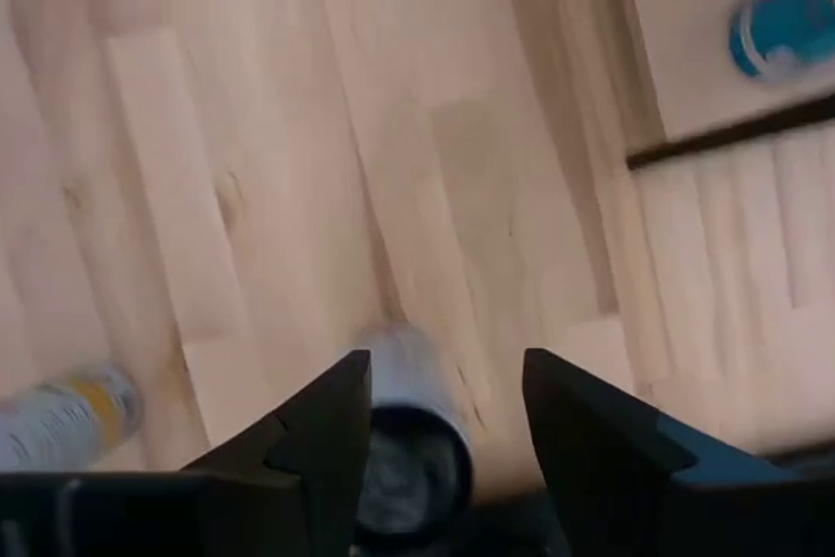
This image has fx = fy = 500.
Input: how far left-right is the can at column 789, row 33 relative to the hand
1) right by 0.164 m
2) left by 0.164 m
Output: 1
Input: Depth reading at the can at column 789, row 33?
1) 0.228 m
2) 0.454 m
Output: 1
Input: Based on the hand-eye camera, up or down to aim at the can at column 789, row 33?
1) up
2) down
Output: 1
